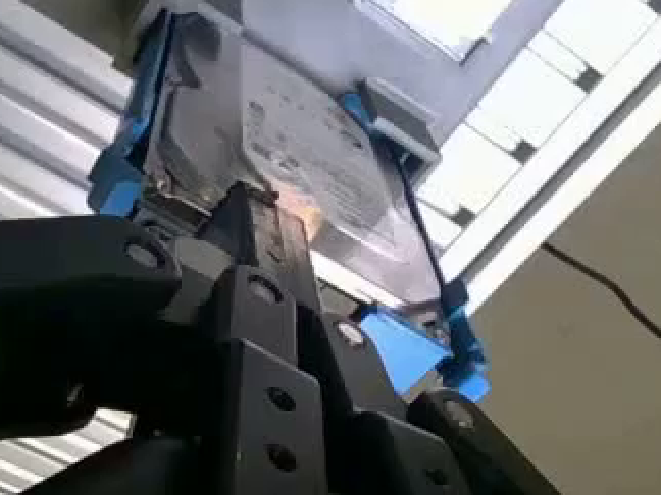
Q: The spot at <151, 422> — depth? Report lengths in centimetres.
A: Approx. 11 centimetres.
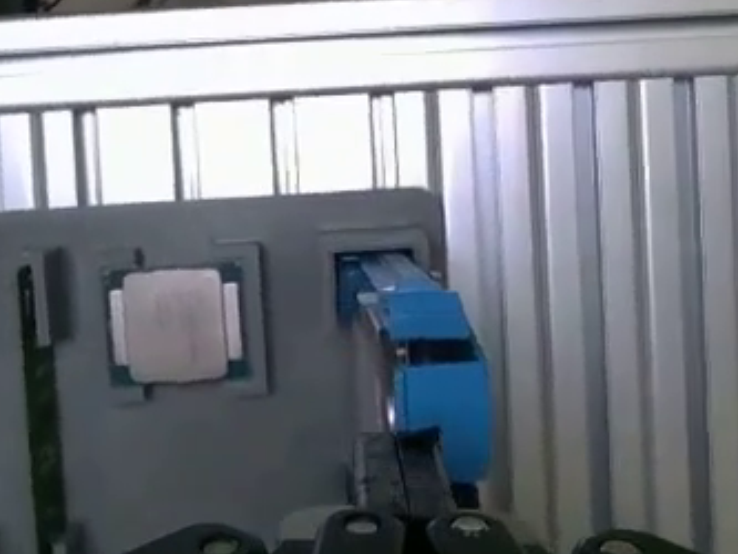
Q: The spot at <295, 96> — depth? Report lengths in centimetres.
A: Approx. 35 centimetres.
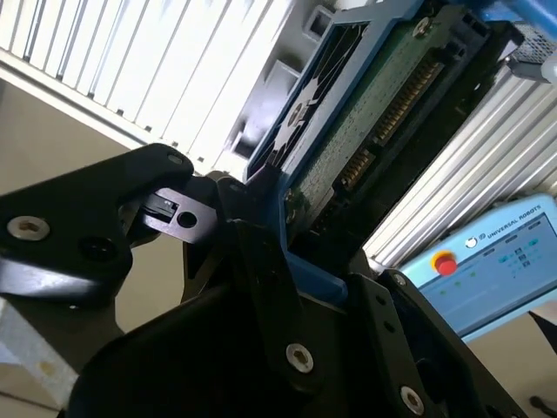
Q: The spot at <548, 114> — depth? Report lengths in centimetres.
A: Approx. 45 centimetres.
